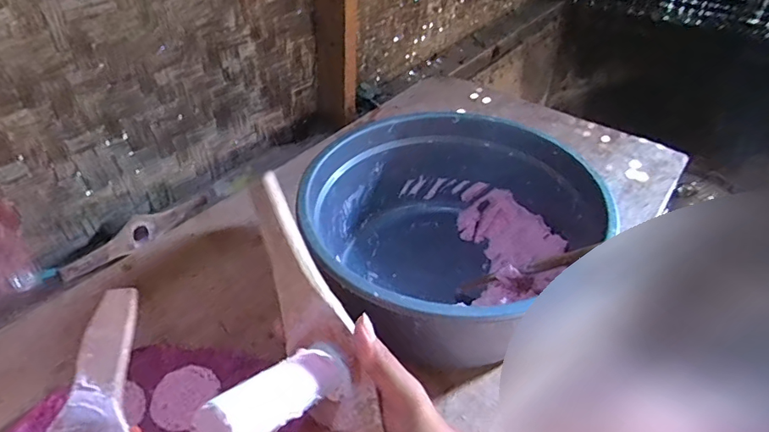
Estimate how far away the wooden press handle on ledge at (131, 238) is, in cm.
90.8
